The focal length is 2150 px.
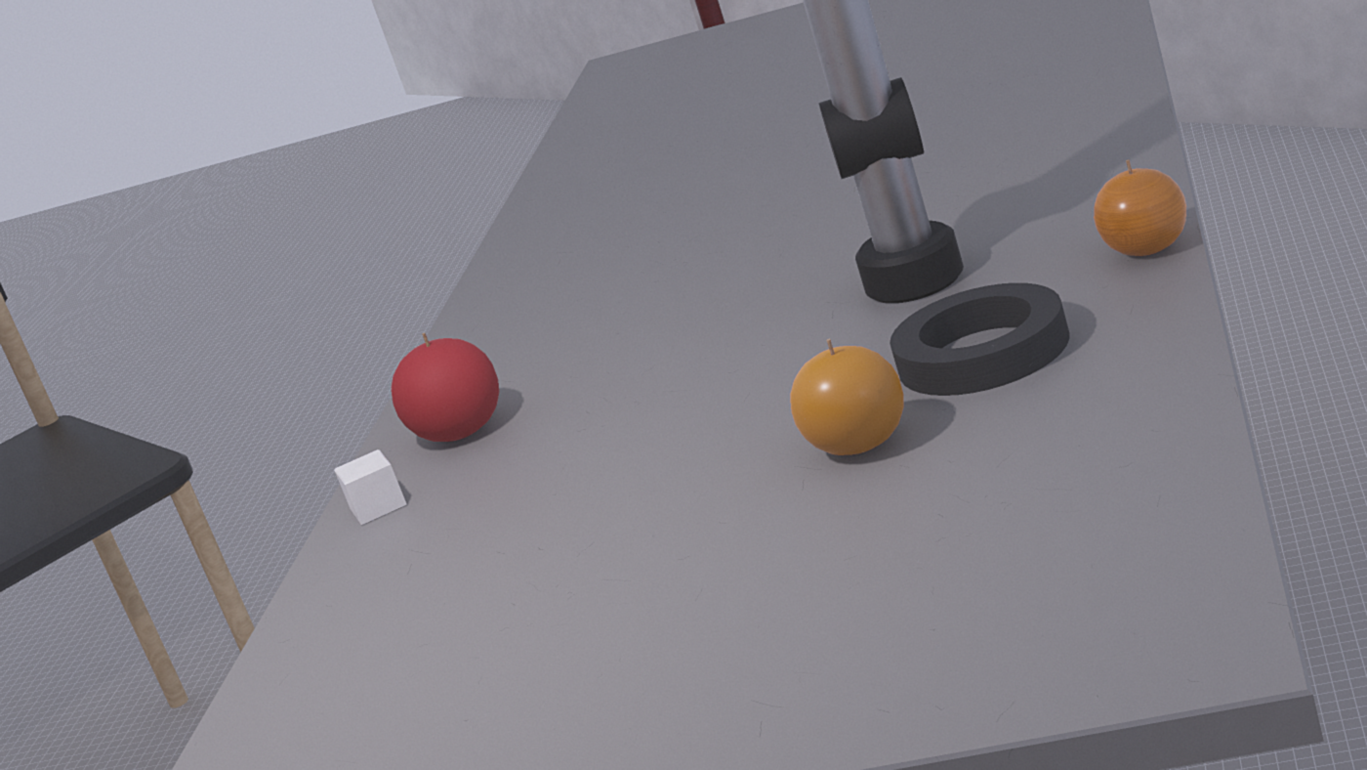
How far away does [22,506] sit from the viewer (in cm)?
263.8

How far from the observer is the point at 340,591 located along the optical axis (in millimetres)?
1400

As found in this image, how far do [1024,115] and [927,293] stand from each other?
1.207ft

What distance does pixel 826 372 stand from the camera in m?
1.322

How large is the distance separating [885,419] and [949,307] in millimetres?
162

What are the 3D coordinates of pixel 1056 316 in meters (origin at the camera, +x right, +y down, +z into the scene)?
(0.241, -0.044, 1.390)

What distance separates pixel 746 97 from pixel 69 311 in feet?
11.030

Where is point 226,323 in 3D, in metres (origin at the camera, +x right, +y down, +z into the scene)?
(-0.994, -0.133, 4.679)

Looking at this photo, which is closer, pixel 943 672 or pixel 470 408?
pixel 943 672

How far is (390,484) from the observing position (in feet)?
4.873

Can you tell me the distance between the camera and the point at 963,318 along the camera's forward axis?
1460 millimetres

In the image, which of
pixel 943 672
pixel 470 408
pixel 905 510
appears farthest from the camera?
pixel 470 408

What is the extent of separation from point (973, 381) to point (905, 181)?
0.699 ft

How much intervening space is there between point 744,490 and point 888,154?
0.300 meters

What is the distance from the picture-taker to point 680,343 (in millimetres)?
1614

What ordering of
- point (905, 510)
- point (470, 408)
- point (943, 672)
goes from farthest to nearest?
point (470, 408), point (905, 510), point (943, 672)

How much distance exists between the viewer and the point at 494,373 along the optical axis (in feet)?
5.135

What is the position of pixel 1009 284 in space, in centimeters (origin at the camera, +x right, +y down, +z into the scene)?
(22.1, -6.8, 145.9)

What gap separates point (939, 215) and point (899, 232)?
16.0 cm

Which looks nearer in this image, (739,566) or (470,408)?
(739,566)

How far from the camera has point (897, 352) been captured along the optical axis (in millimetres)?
1414

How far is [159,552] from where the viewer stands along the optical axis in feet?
11.858
